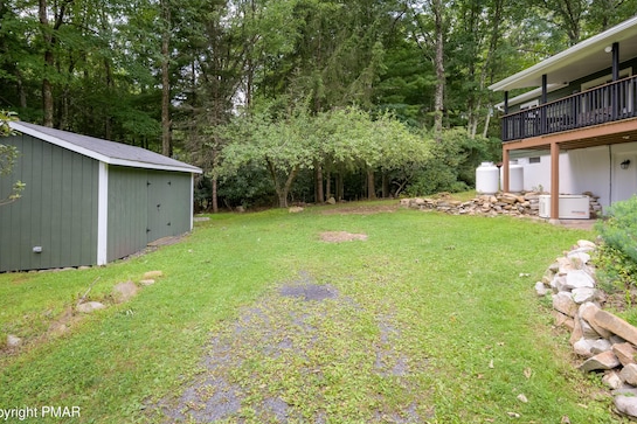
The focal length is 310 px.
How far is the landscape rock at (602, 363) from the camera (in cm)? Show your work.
Endpoints: (579, 369), (617, 357)
Real size ≈ 29.7 cm
Size in the image = sqrt((617 - 579)^2 + (369 - 357)^2) = 40 px
Depth = focal length * real size / size in the image = 310 * 29.7 / 40 = 230.2 cm
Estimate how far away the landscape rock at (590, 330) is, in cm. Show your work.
Endpoints: (578, 318), (600, 338)
Real size ≈ 24.9 cm
Size in the image = sqrt((600 - 578)^2 + (338 - 318)^2) = 30 px
Depth = focal length * real size / size in the image = 310 * 24.9 / 30 = 257.3 cm
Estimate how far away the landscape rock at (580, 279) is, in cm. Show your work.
Endpoints: (565, 281), (594, 280)
Real size ≈ 31.0 cm
Size in the image = sqrt((594 - 565)^2 + (281 - 280)^2) = 29 px
Depth = focal length * real size / size in the image = 310 * 31.0 / 29 = 331.4 cm
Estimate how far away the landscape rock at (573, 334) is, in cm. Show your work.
Endpoints: (559, 326), (572, 344)
Real size ≈ 20.3 cm
Size in the image = sqrt((572 - 559)^2 + (344 - 326)^2) = 22 px
Depth = focal length * real size / size in the image = 310 * 20.3 / 22 = 286.0 cm
